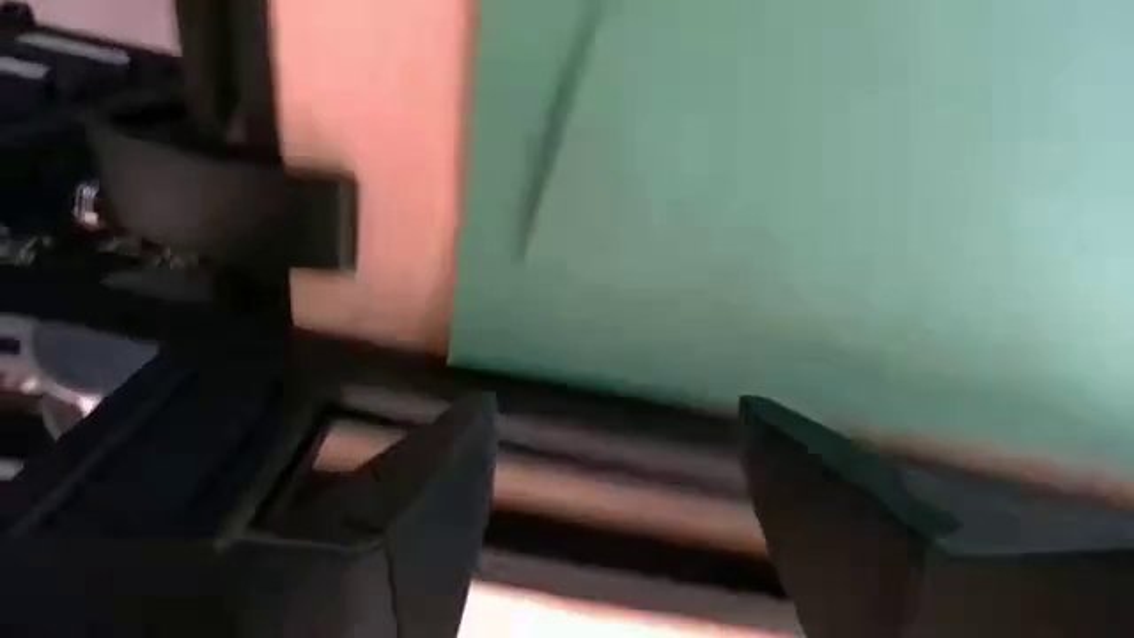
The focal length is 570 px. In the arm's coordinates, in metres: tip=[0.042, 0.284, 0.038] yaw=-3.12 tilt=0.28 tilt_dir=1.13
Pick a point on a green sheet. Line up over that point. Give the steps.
Green sheet: pixel (812, 224)
Spot straight below the gripper: (634, 285)
Offset right in the picture: about 0.040 m
Offset up in the picture: about 0.019 m
Picture right, in the arm's axes = (cos(yaw), sin(yaw)) = (cos(-3.12), sin(-3.12)) = (-1.000, -0.022)
Picture up, in the arm's axes = (-sin(yaw), cos(yaw)) = (0.022, -1.000)
Move = offset right * picture right + offset up * picture up = 0.040 * (-1.000, -0.022) + 0.019 * (0.022, -1.000) = (-0.040, -0.020) m
Target = tip + move = (0.042, 0.284) + (-0.040, -0.020) = (0.002, 0.264) m
Distance to move = sqrt((-0.040)^2 + (-0.020)^2) = 0.045 m
Lined up already (within 0.02 m)? 0.045 >= 0.02, so no
